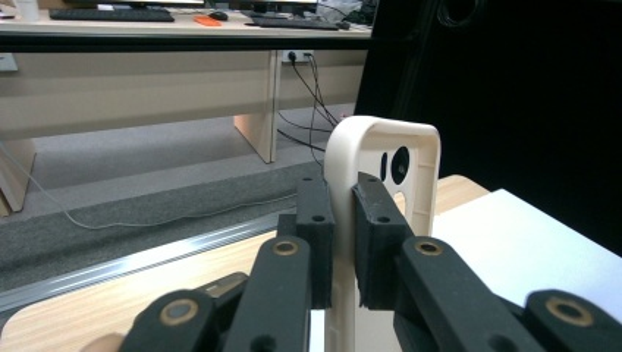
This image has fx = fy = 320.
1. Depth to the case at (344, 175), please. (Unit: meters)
0.100 meters
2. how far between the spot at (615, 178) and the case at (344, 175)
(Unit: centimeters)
116.7 centimeters
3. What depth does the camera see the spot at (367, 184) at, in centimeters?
10.1 centimeters
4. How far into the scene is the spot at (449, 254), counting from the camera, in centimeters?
6.8 centimeters
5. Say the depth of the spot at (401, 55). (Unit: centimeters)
138.6 centimeters
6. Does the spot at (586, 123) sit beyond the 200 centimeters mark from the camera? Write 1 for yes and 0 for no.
0
